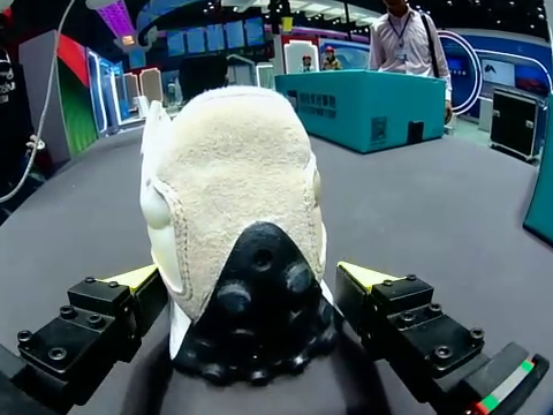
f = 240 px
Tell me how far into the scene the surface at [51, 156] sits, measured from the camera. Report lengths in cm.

The surface at [51, 156] sits about 292.9 centimetres away.

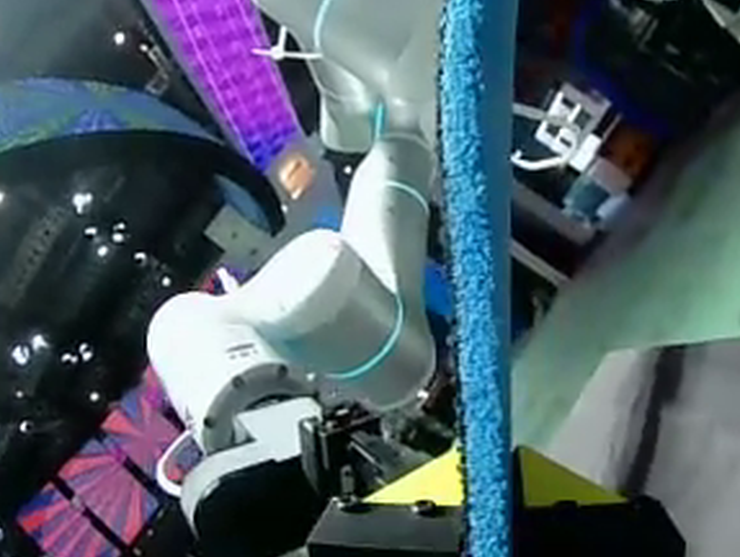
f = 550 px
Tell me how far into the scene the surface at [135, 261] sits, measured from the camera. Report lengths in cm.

The surface at [135, 261] sits about 654.0 centimetres away.

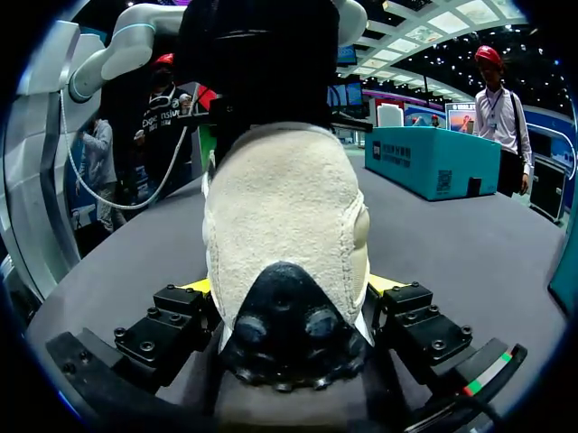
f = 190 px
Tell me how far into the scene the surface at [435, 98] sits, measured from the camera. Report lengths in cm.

The surface at [435, 98] sits about 486.0 centimetres away.

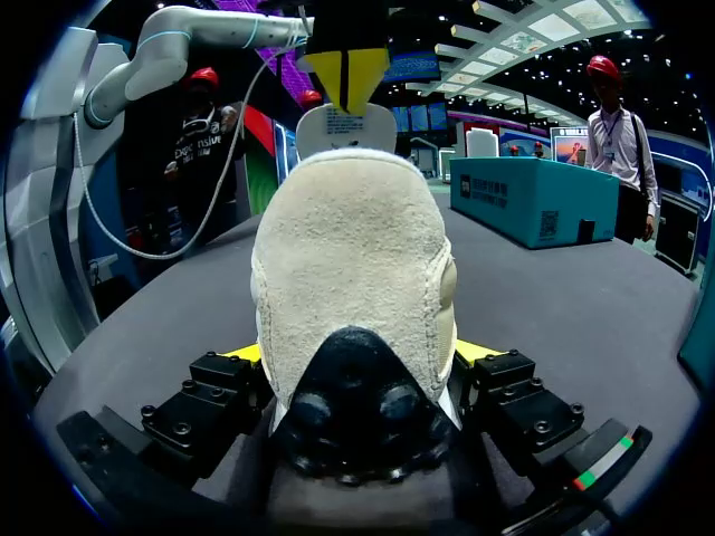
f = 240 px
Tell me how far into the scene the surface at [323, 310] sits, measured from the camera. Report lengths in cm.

The surface at [323, 310] sits about 6.9 centimetres away.

